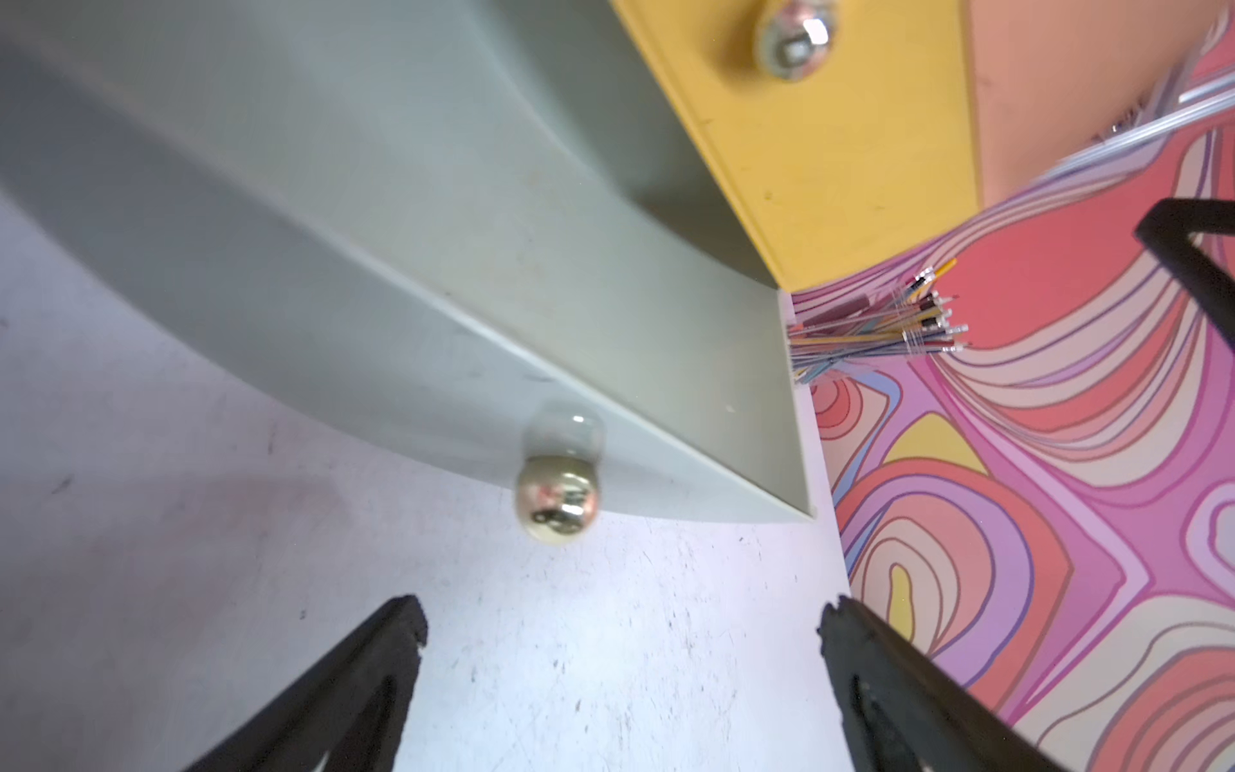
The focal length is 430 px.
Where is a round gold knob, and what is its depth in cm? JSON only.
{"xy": [559, 484], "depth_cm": 10.7}
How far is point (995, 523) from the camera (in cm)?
53.3
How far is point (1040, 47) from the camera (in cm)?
12.2
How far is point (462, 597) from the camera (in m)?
0.144
